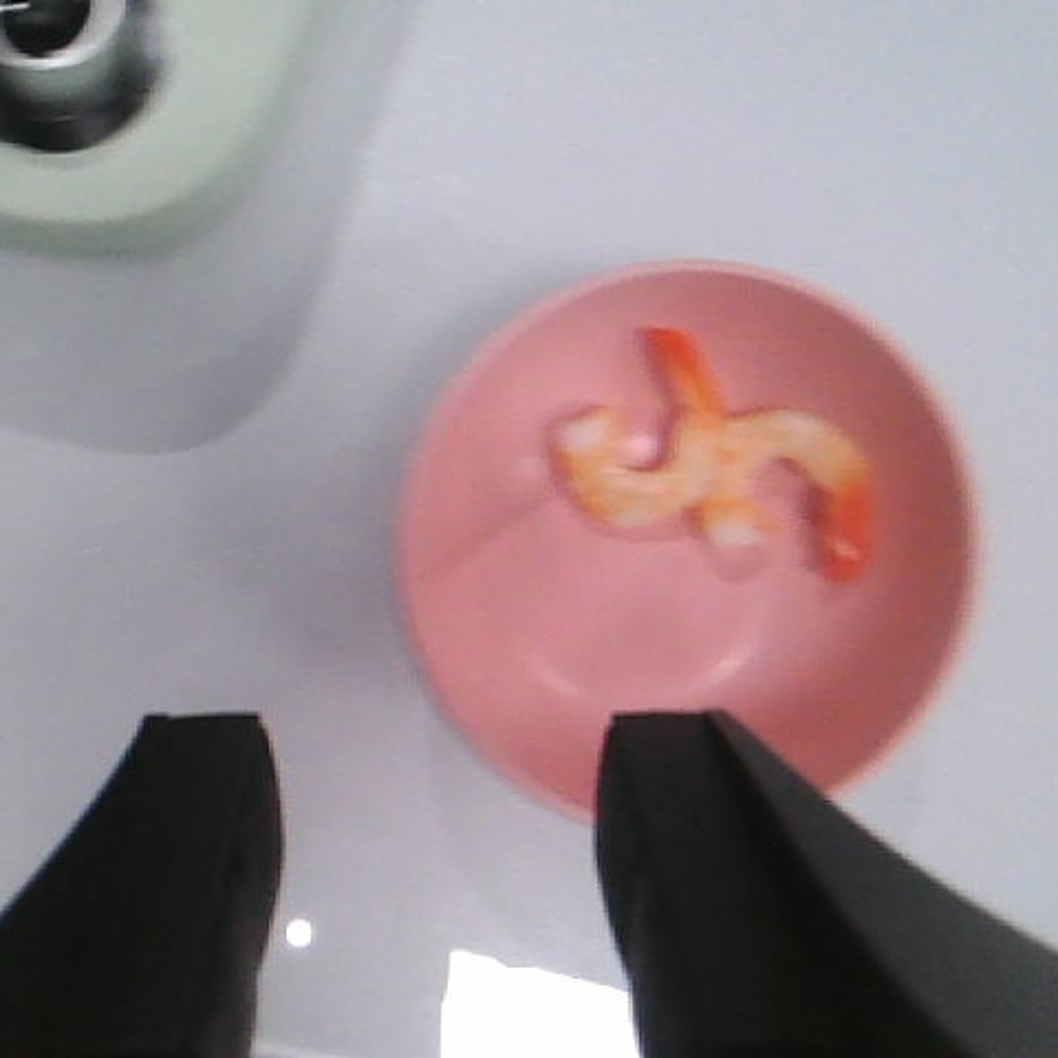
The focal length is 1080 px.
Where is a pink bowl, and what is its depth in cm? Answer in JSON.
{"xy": [474, 660], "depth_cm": 27.3}
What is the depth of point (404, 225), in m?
0.329
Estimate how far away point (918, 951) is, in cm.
7.1
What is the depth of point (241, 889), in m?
0.094
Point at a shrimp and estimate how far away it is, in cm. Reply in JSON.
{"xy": [717, 466], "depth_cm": 29.5}
